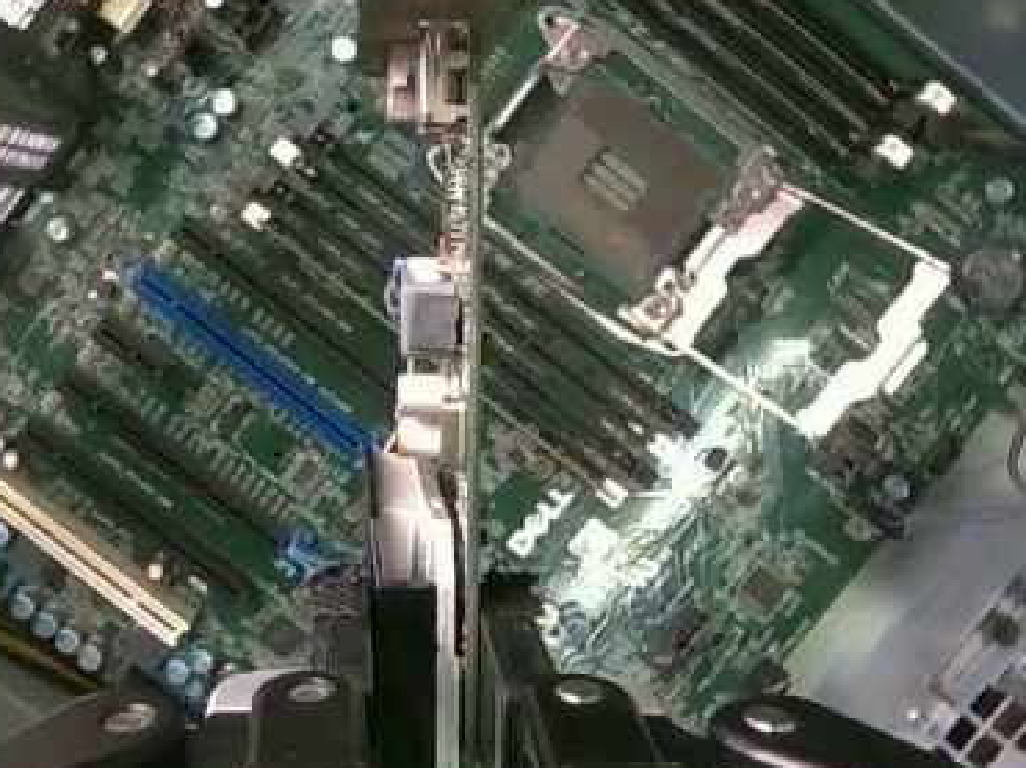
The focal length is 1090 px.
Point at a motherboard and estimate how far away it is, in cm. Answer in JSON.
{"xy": [759, 302], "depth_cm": 34.6}
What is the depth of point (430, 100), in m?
0.147
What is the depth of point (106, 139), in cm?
34.6
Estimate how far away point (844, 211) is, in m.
0.344
